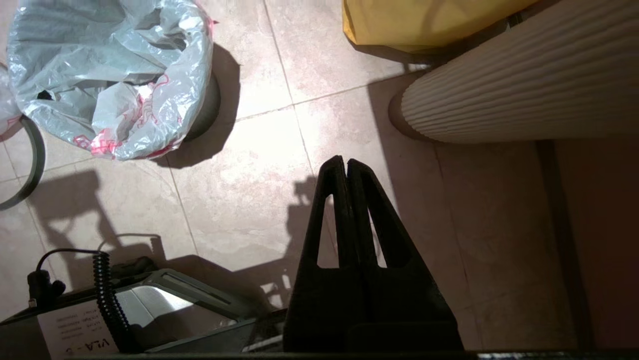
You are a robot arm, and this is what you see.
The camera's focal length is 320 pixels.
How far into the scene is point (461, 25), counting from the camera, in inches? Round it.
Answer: 21 inches
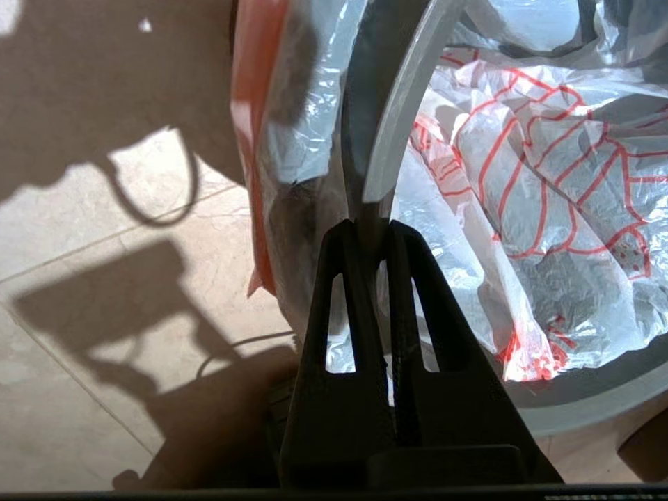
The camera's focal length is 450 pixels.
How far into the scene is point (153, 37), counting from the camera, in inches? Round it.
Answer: 13 inches
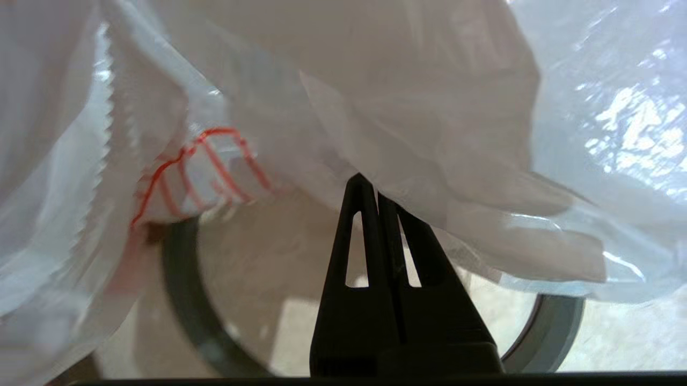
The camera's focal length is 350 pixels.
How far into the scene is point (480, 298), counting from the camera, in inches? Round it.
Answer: 10 inches
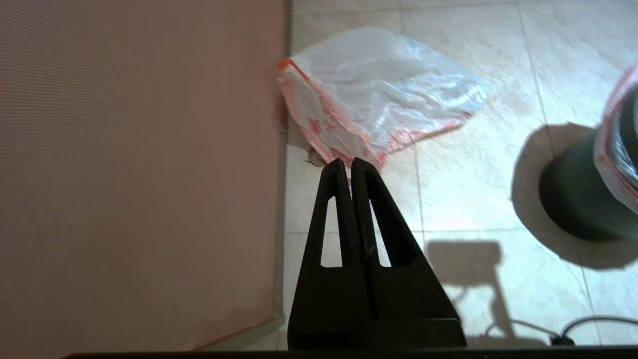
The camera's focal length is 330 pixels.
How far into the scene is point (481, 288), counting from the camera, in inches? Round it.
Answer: 26 inches
